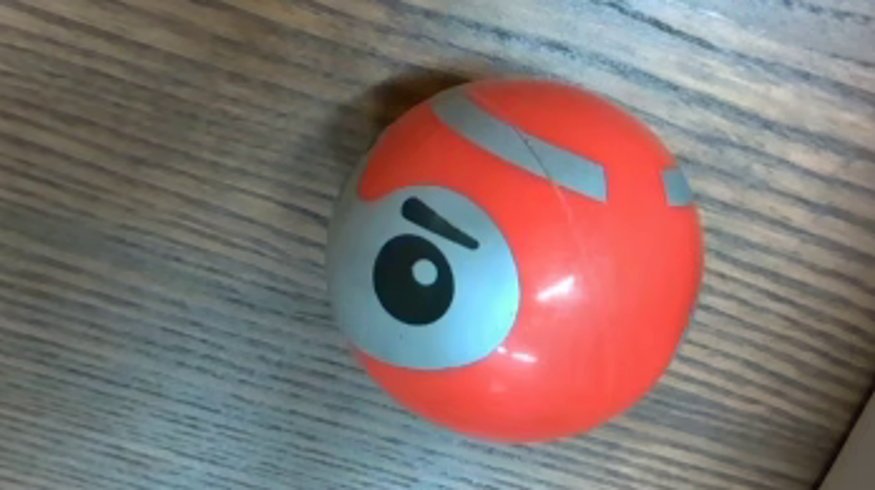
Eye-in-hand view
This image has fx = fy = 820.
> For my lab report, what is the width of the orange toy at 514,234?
Approximately 5.3cm.
